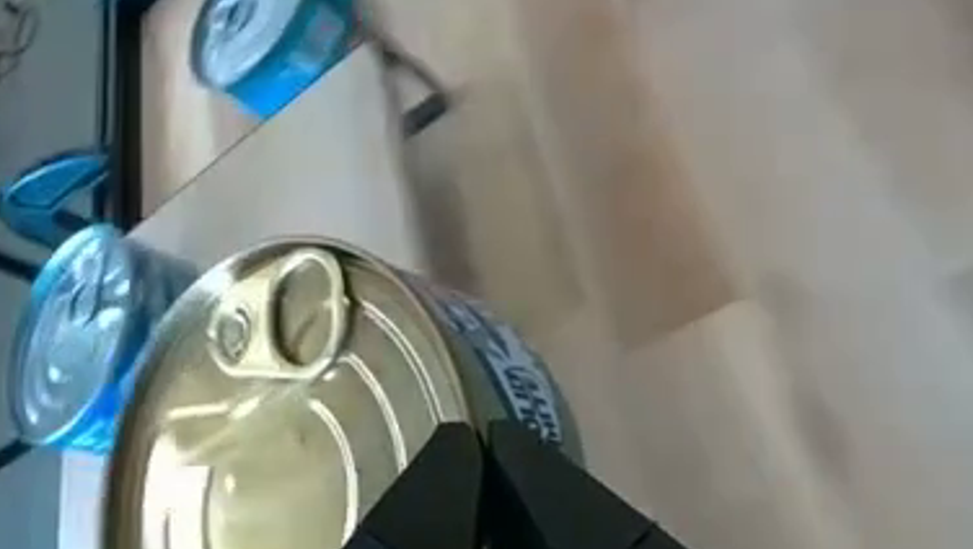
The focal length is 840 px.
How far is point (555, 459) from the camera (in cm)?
9.3
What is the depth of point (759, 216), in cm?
23.5
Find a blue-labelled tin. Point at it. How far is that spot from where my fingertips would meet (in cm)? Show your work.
Where the fingertips would meet: at (486, 465), depth ≈ 11.0 cm
Blue-labelled tin: at (107, 286), depth ≈ 30.4 cm
Ahead = object depth − fingertip depth = 30.4 − 11.0 = 19.4 cm
Right of the fingertips ≈ -11.9 cm
Down from the fingertips ≈ -3.1 cm
Distance = √(ahead² + right² + down²) = √(19.4² + (-11.9)² + (-3.1)²) = 23.0 cm
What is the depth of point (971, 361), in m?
0.191
